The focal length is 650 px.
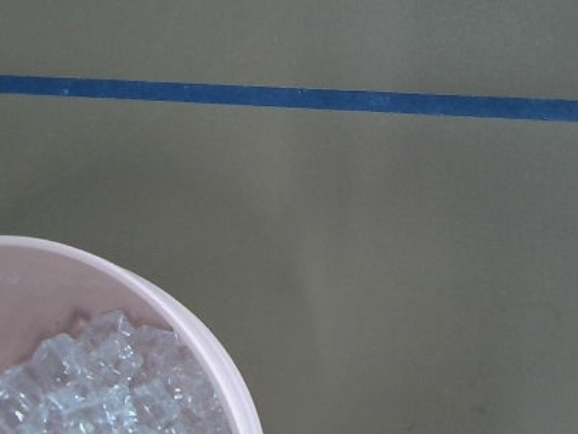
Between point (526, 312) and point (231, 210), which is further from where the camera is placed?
point (231, 210)

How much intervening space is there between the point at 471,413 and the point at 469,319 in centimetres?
4.2

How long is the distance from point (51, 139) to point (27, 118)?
1.9 cm

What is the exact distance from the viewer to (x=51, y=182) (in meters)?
0.36

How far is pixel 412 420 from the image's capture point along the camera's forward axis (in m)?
0.30

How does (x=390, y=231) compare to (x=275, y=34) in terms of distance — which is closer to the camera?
(x=390, y=231)

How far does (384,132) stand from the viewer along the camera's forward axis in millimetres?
314

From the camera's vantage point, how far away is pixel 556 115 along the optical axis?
0.29 m

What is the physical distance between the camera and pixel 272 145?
0.33 meters

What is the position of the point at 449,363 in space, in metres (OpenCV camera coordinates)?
(0.074, 0.067, 0.298)

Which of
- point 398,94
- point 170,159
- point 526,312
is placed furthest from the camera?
point 170,159

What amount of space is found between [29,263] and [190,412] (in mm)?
91

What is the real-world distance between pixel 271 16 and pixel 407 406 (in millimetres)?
203

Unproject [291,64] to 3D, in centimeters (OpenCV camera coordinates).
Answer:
(0.1, -7.7, 32.9)

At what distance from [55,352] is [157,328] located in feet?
0.14

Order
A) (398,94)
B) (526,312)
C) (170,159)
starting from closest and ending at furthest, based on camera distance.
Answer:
(526,312) → (398,94) → (170,159)

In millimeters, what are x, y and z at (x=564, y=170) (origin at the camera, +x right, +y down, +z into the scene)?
(127, -21, 290)

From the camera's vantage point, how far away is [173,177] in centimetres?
34.0

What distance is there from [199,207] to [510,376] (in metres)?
0.17

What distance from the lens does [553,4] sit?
29.7 cm

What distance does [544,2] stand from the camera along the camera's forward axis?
298mm

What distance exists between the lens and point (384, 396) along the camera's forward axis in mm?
304

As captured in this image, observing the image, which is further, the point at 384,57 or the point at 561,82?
the point at 384,57
